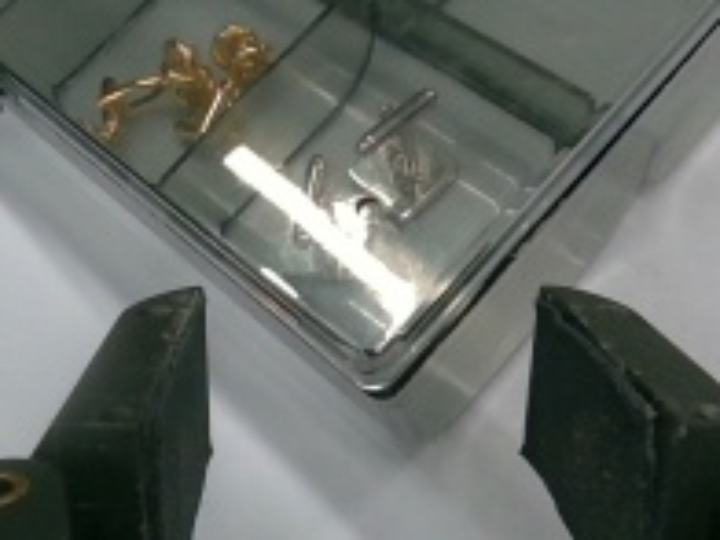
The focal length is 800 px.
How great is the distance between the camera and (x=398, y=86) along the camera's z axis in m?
0.167

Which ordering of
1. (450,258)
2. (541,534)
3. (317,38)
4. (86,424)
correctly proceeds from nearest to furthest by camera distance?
(86,424), (541,534), (450,258), (317,38)

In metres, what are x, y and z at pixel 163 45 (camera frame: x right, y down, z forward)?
(-0.042, -0.047, 0.171)

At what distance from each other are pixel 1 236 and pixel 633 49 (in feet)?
0.452

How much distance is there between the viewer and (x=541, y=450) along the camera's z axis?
97 mm

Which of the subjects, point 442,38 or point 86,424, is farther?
point 442,38

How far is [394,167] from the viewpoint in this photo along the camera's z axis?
0.528 ft

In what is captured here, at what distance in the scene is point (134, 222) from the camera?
16.7cm

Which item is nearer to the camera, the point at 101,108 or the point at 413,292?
the point at 413,292

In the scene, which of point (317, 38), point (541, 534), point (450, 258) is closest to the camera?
point (541, 534)

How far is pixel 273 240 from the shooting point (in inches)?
6.24

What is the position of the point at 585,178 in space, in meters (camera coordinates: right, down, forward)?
(0.029, -0.012, 0.105)

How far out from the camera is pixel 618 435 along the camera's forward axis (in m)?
0.078

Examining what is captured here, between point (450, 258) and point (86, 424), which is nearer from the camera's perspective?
point (86, 424)

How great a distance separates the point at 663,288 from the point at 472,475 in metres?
0.047

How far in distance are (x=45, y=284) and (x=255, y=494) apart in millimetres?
66

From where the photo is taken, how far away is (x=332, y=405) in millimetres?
144

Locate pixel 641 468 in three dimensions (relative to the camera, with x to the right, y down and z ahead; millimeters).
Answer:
(26, 18, 73)

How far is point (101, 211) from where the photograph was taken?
6.70 inches

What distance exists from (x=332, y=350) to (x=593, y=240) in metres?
0.061

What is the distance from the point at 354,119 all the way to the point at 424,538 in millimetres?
84

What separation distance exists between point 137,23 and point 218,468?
0.107 metres

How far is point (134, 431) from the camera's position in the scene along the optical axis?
6.8 cm
